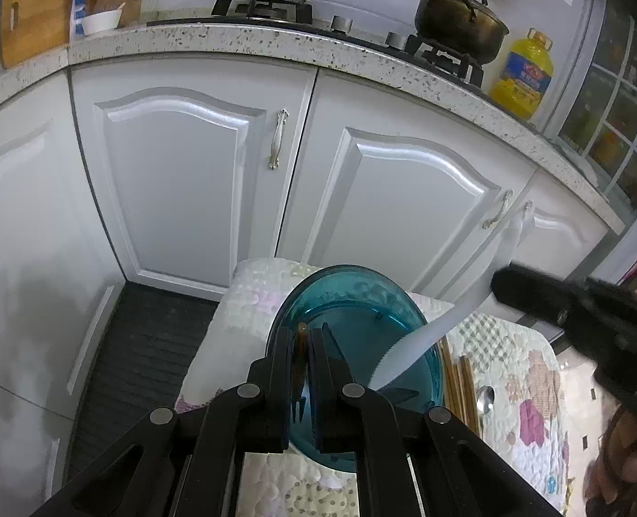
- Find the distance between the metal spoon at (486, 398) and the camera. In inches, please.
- 10.9 inches
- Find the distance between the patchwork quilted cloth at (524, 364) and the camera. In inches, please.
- 13.5 inches
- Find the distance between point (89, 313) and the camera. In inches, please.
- 21.0 inches
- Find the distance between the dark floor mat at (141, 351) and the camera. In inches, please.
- 25.3 inches
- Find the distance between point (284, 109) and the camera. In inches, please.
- 14.8 inches
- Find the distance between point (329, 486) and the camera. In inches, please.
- 7.6 inches
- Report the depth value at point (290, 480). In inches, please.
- 7.5 inches
